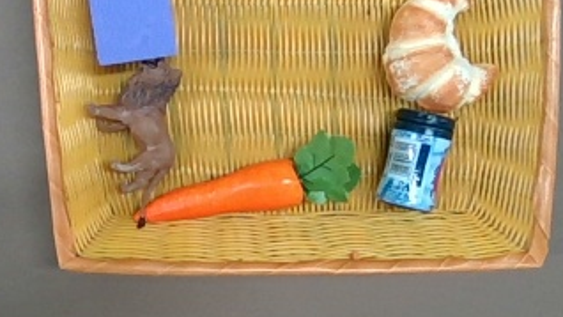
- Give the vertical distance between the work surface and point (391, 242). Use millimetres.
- 31 mm
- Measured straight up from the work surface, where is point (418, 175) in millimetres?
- 37 mm
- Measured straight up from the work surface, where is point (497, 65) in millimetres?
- 20 mm
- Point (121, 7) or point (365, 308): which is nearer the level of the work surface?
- point (365, 308)
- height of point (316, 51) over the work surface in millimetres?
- 0 mm
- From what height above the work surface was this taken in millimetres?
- 574 mm
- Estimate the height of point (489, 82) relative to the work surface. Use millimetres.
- 25 mm
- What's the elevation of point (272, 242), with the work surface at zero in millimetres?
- 28 mm
